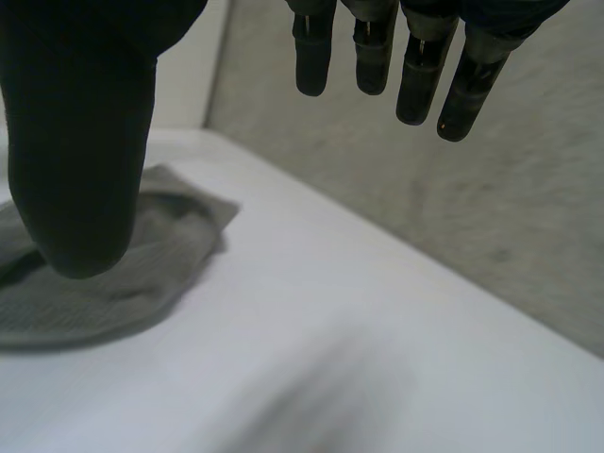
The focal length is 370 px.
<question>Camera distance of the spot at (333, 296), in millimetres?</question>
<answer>528 mm</answer>
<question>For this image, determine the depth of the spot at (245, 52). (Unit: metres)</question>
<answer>0.897 m</answer>
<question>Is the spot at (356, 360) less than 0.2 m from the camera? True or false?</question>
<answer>false</answer>
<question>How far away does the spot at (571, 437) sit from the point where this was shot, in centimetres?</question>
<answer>44.1 cm</answer>
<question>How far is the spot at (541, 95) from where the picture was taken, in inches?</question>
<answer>22.6 in</answer>
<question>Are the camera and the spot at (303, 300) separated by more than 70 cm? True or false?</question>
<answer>false</answer>
